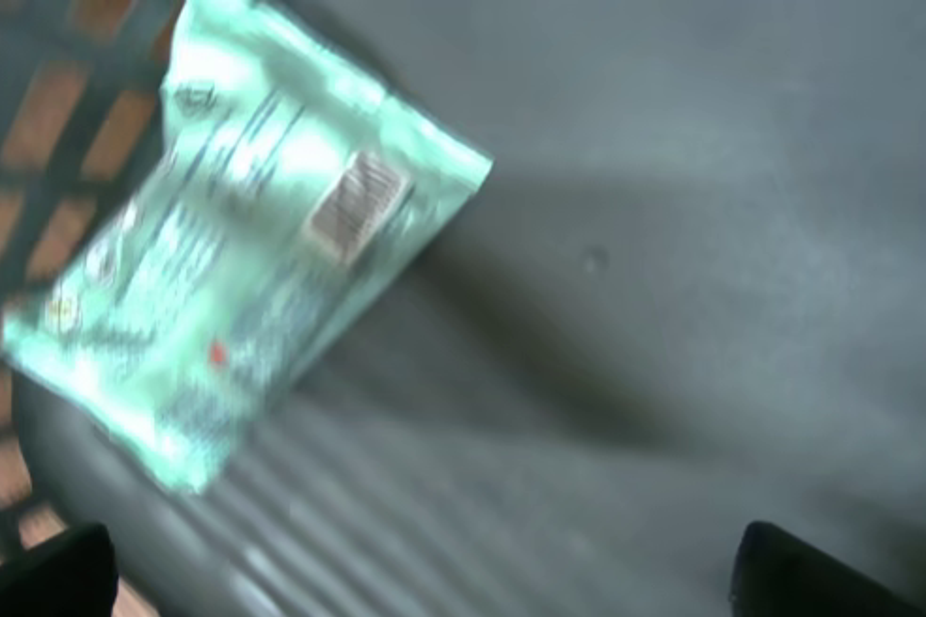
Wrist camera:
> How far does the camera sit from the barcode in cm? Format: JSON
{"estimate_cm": 15.4}
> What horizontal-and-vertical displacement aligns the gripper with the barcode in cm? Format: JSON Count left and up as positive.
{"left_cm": 1.4, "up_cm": 3.3}
